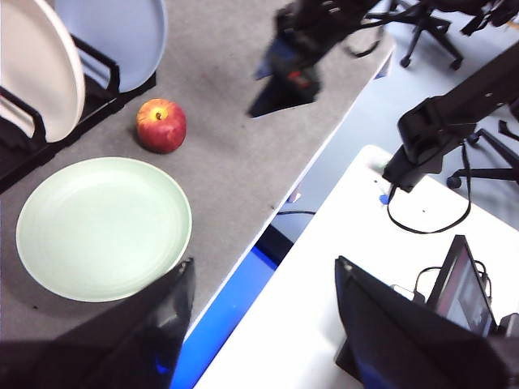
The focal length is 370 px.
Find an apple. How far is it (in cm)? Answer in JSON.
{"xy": [160, 117], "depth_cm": 52.0}
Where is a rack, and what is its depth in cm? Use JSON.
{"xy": [24, 153], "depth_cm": 49.8}
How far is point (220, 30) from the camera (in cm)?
76.2
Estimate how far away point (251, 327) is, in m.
0.46
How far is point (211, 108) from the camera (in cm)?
64.2
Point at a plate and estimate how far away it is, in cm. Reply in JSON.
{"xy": [103, 227], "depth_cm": 47.7}
